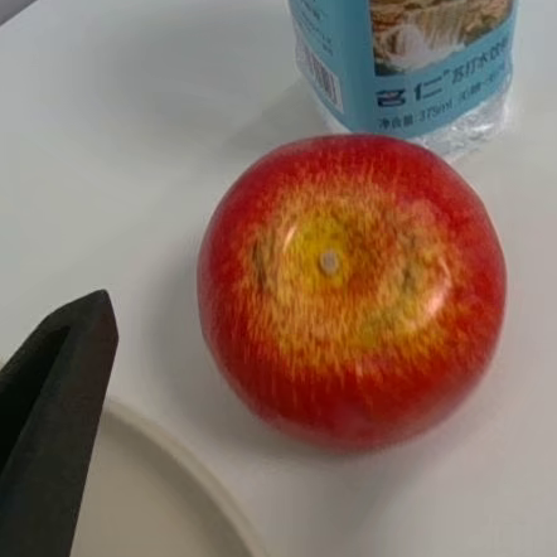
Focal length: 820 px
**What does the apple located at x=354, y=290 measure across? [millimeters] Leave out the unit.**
70

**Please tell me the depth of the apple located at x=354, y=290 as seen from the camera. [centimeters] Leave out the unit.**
17

